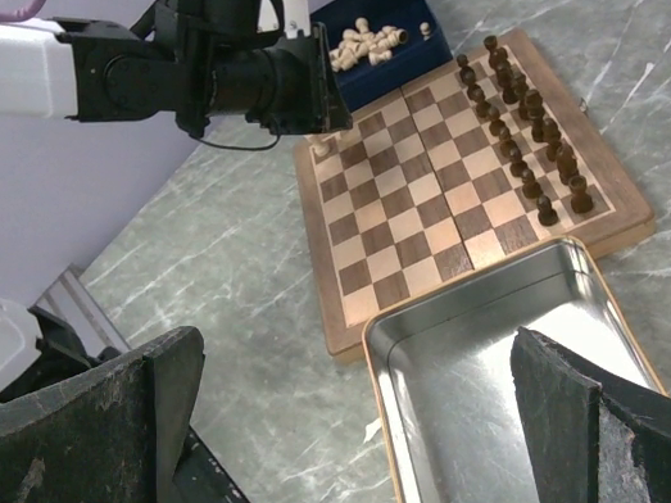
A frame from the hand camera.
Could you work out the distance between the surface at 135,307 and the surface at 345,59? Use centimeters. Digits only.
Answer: 40.9
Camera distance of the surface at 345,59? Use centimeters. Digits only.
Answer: 73.2
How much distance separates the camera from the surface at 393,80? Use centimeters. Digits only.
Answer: 62.5
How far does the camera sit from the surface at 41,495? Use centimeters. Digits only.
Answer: 8.1
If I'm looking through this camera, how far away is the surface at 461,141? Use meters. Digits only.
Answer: 0.539
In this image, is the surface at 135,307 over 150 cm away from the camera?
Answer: no
